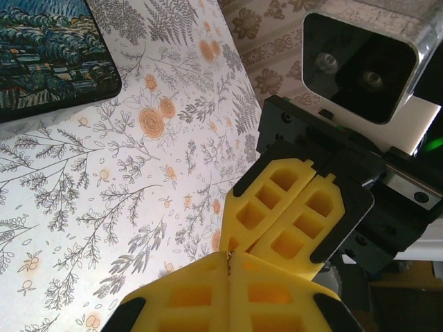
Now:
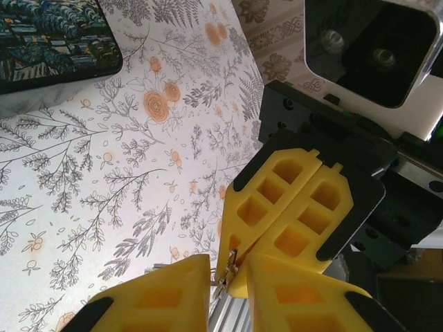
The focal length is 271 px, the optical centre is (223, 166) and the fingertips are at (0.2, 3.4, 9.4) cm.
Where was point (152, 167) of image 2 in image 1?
[148, 183]
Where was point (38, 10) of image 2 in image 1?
[42, 40]
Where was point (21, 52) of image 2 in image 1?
[26, 81]
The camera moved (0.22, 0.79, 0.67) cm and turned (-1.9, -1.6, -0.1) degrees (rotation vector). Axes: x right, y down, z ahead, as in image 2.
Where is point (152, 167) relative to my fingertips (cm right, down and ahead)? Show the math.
Same point in image 1: (148, 183)
Lens distortion: small
Corrected for the turn = (148, 183) rotated by (1.9, 1.6, 0.1) degrees = (156, 174)
Disparity in y = 174 - 167 = 7 px, too small to triangulate
Estimated depth ≈ 30.8 cm
Right of the camera = (x - centre x) × depth / focal length = (152 - 223) × 30.8 / 271 = -8.1 cm
Down from the camera = (y - centre y) × depth / focal length = (167 - 166) × 30.8 / 271 = 0.1 cm
From the fingertips = (right, down, depth) - fingertips = (-8.1, 0.1, 30.8) - (0.2, 3.4, 9.4) = (-8.3, -3.3, 21.4) cm
Between the fingers? no
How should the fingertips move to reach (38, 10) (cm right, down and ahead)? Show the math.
Same point in image 1: (42, 40)
Lens distortion: small
Corrected for the turn = (42, 40) rotated by (1.9, 1.6, 0.1) degrees = (50, 31)
Disparity in y = 31 - 10 = 21 px
Pixels from centre = 31 - 166 = -135 px
Depth = (focal length × move down - pixels from centre × move ahead) / disparity = (271 × 0.79 - (-135) × 0.67) / 21 = (214.09 - (-90.45)) / 21 = 304.54 / 21 = 14.5 cm
Right of the camera ≈ -10.1 cm
Down from the camera ≈ -8.5 cm
From the fingertips = (right, down, depth) - fingertips = (-10.1, -8.5, 14.5) - (0.2, 3.4, 9.4) = (-10.3, -11.9, 5.1) cm
Between the fingers? no
